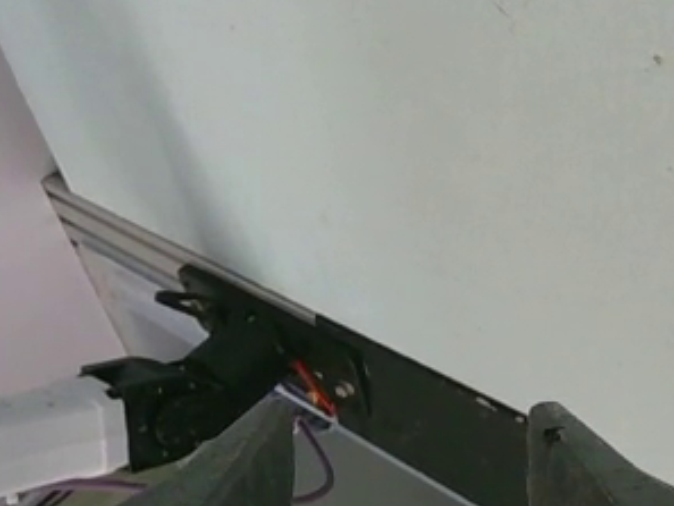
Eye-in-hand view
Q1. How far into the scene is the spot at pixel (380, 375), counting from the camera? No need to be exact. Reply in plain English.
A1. That's 61 centimetres.

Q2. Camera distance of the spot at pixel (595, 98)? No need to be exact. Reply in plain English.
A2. Close to 35 centimetres.

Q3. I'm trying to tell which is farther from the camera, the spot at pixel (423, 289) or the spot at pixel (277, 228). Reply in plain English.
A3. That's the spot at pixel (277, 228).

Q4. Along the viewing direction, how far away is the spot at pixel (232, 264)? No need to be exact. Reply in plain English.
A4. The spot at pixel (232, 264) sits about 68 centimetres away.

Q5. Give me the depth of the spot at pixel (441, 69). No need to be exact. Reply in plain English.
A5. Somewhere near 40 centimetres.

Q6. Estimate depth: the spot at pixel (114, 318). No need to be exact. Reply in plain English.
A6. The camera is 96 centimetres from the spot at pixel (114, 318).

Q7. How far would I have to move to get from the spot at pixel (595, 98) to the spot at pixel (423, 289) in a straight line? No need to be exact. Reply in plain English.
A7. approx 19 centimetres

